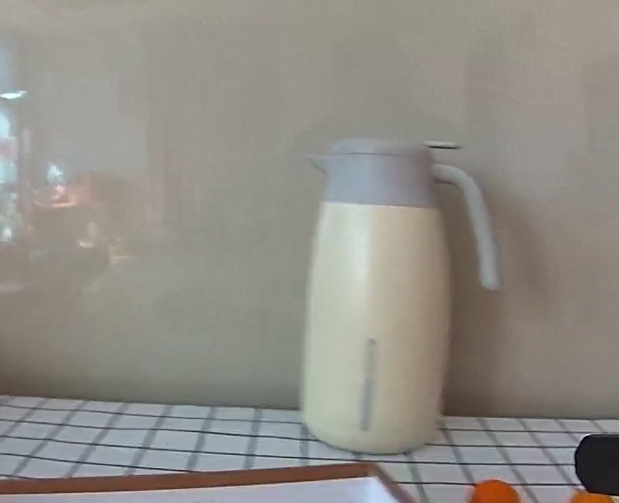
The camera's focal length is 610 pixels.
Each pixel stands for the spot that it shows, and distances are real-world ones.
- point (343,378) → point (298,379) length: 0.15 meters
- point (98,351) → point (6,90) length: 0.33 meters
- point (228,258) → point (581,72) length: 0.47 meters
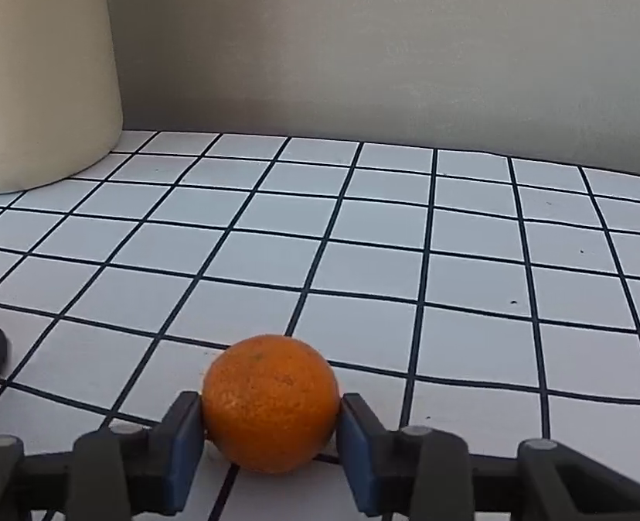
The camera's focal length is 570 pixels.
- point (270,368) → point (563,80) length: 0.31 meters
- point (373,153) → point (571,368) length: 0.20 meters
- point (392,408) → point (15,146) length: 0.26 meters
